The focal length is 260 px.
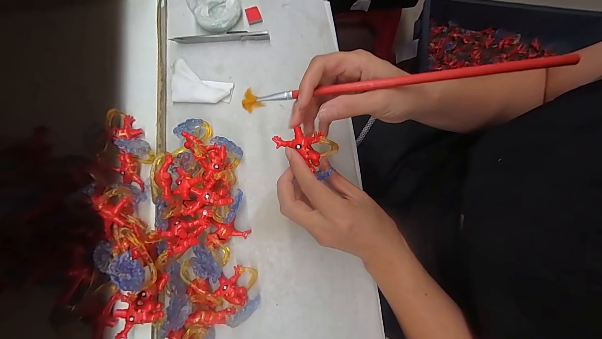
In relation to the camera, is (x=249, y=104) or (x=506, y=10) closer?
(x=249, y=104)

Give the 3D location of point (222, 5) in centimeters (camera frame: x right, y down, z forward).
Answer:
(-10.6, -22.0, 34.9)

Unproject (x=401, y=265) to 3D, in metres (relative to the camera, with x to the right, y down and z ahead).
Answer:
(0.094, 0.090, 0.243)

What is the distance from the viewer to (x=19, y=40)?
327 millimetres

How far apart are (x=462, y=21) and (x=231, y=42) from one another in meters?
0.982

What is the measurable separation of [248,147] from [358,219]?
0.166 m

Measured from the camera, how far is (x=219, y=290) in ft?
0.898

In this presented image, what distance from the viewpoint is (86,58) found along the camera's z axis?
0.347 metres

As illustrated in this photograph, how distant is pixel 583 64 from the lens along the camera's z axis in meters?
0.255

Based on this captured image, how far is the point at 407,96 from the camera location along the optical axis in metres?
0.222

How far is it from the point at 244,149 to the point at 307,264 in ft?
0.500

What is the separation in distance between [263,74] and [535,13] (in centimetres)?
108.8

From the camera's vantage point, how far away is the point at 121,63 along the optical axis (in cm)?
33.8

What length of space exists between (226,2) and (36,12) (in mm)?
238

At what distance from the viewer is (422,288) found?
0.813 feet

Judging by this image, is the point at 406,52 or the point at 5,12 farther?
the point at 406,52

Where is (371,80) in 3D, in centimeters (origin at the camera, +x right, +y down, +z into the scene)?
(5.9, -7.3, 21.6)

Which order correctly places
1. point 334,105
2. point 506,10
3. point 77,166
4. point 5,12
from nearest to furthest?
point 334,105 → point 77,166 → point 5,12 → point 506,10

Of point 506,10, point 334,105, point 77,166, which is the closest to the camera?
point 334,105

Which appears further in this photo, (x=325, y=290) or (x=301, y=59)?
(x=301, y=59)

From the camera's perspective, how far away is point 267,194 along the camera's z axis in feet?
0.993

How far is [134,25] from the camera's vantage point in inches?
13.46

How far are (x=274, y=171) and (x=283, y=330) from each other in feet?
0.558
